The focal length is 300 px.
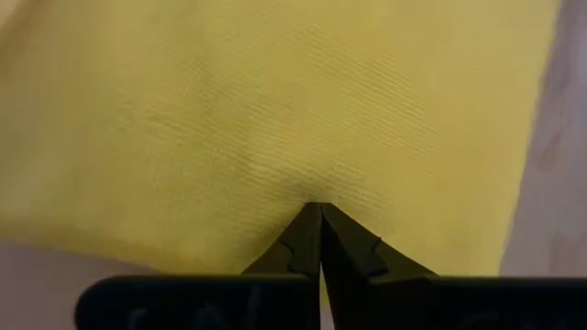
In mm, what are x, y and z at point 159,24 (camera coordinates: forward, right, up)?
(92, -43, 45)

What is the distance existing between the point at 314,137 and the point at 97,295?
8.4cm

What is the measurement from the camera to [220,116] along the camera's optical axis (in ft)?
0.321

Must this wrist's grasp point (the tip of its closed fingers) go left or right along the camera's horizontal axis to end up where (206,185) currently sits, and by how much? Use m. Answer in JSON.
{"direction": "left", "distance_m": 0.039}

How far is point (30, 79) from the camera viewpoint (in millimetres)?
80

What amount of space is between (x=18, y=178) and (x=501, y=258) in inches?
7.32

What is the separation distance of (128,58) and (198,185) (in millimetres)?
44

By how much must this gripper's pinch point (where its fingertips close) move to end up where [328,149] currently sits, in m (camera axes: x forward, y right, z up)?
(0.001, 0.002, 0.026)

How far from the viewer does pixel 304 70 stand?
108mm

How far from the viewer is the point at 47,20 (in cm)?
8.2

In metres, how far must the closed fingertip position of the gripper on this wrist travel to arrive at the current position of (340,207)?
0.008

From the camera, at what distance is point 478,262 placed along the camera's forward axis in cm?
13.3

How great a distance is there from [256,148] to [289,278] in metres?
0.070

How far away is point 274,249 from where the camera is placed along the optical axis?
2.69 inches

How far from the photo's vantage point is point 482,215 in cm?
13.5

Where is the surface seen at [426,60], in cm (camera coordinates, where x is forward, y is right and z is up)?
(12.7, 5.6, 4.6)

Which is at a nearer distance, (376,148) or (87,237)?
(87,237)

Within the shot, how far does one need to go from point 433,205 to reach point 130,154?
0.116 meters

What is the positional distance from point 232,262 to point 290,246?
3.7 cm

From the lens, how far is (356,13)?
115mm

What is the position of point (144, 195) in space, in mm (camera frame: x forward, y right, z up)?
(90, -46, -8)

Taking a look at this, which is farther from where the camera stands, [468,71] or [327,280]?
[468,71]

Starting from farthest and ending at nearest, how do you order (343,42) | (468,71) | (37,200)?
(468,71), (343,42), (37,200)

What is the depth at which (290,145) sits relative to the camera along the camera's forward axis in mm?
105

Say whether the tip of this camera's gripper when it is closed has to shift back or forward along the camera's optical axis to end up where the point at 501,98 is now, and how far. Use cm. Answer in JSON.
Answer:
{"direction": "forward", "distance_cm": 3.2}

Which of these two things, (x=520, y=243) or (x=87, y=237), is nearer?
(x=87, y=237)

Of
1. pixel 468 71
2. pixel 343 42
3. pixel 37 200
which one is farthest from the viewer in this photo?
pixel 468 71
